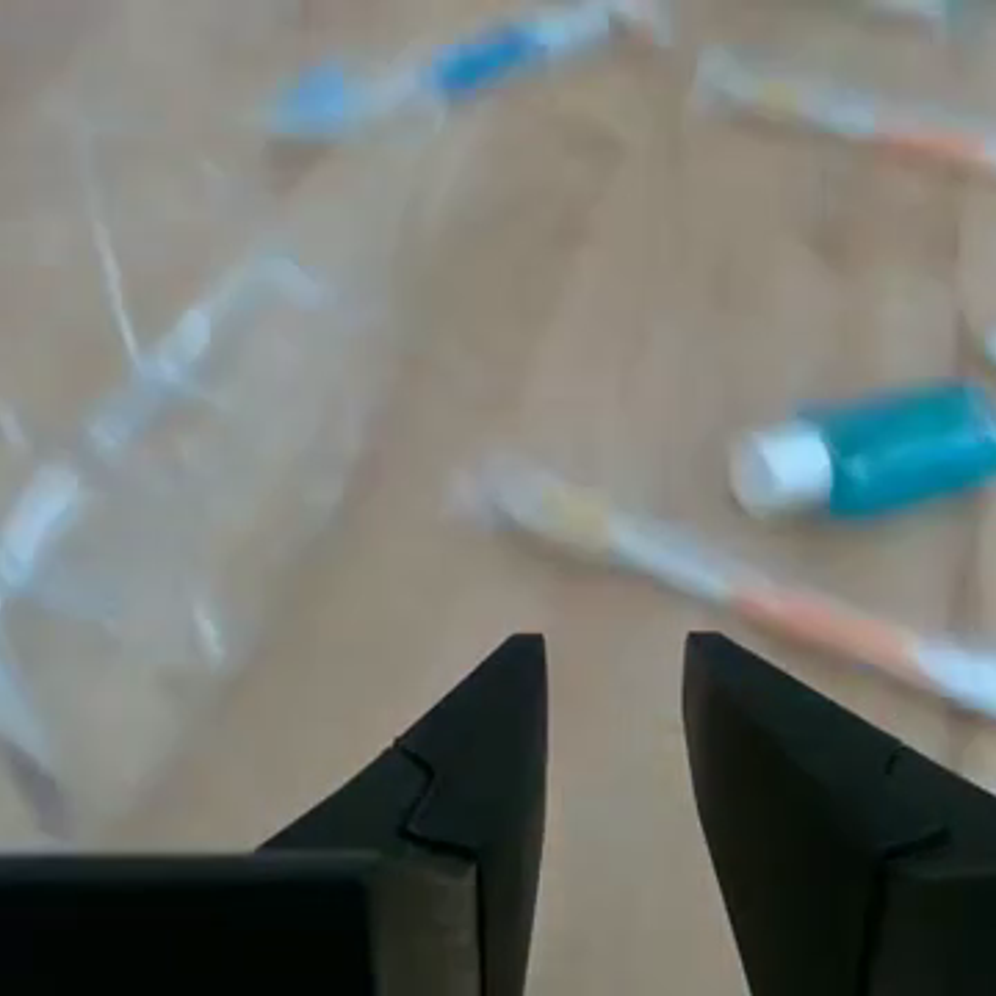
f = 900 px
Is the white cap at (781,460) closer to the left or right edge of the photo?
right

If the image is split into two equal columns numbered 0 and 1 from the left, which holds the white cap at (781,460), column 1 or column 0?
column 1

